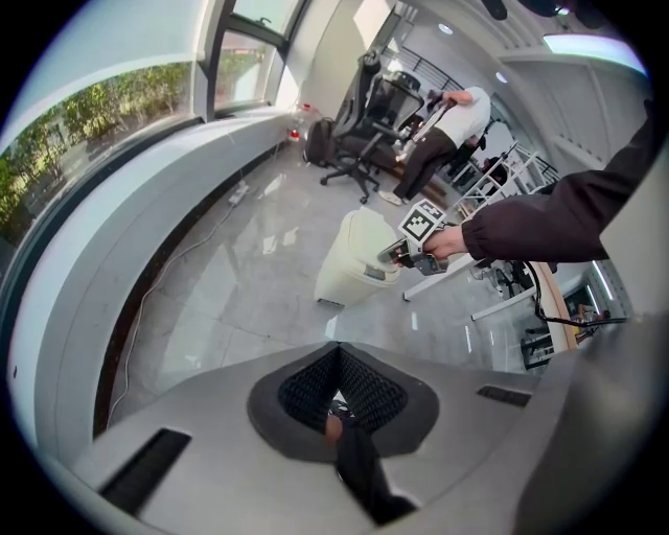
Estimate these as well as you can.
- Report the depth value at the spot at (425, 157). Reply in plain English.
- It's about 116.2 centimetres away.
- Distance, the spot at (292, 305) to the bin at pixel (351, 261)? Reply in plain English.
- Approximately 39.7 centimetres.
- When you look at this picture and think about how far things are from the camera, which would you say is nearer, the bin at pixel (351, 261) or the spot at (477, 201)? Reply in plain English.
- The bin at pixel (351, 261) is the nearer one.
